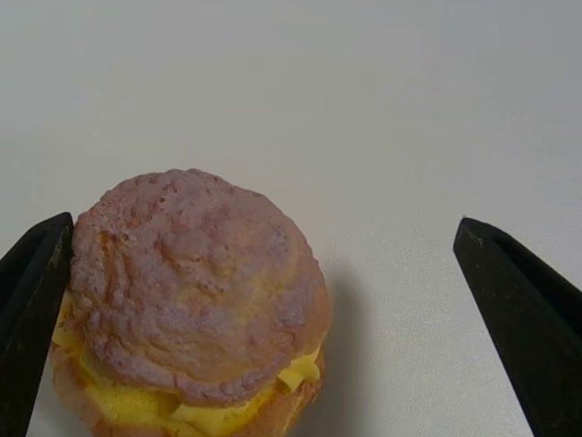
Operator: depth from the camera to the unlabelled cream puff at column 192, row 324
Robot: 109 mm
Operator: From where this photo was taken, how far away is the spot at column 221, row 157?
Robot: 188 mm
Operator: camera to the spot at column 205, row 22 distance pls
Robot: 209 mm
